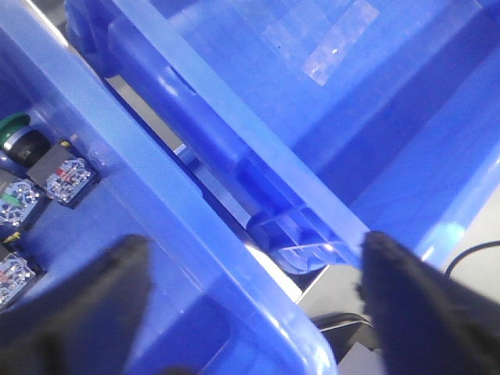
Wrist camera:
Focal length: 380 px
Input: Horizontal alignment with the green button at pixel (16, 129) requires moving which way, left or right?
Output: left
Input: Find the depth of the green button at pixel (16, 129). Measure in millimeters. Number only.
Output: 307
